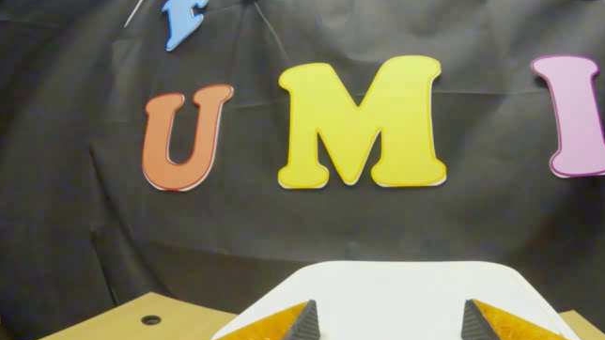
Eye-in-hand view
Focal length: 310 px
The spot at pixel (392, 7) sits 60.8 cm from the camera.
Seen from the camera, the spot at pixel (363, 101) lies at a depth of 60.0 cm.
In this photo, of the spot at pixel (535, 129) and the spot at pixel (393, 14), the one closer to the camera is the spot at pixel (535, 129).
The spot at pixel (594, 97) appears at a camera distance of 37.3 cm.
In camera coordinates, the spot at pixel (408, 186) has a depth of 55.9 cm.
The camera sees the spot at pixel (588, 49) at a depth of 37.8 cm.
